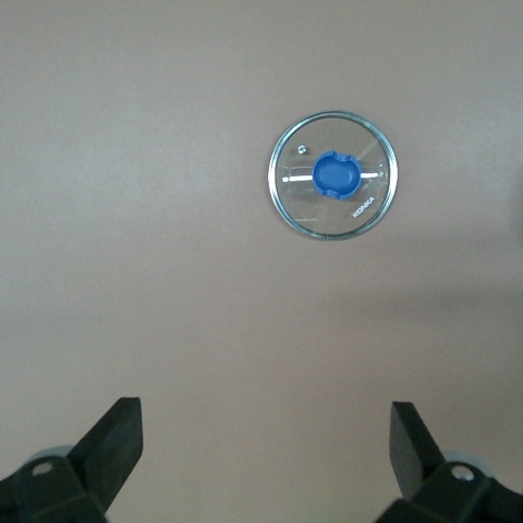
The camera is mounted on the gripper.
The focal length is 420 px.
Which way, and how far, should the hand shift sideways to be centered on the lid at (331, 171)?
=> right 58 millimetres
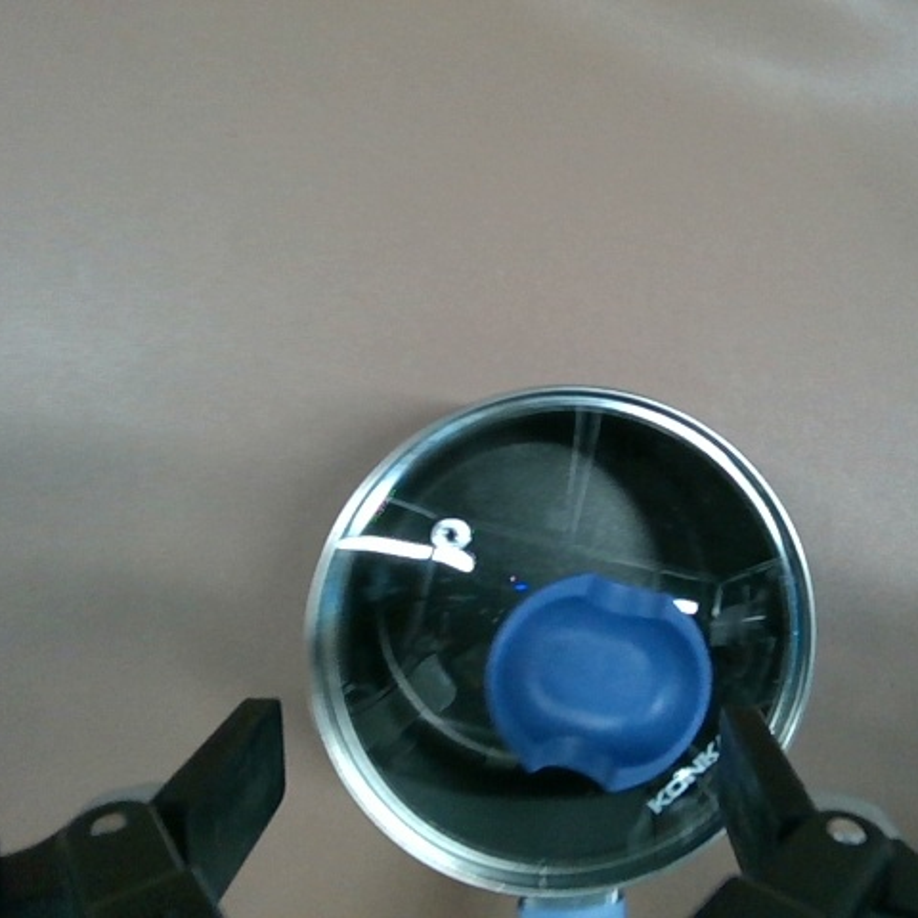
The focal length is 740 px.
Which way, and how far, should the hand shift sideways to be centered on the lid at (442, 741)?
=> left 32 millimetres
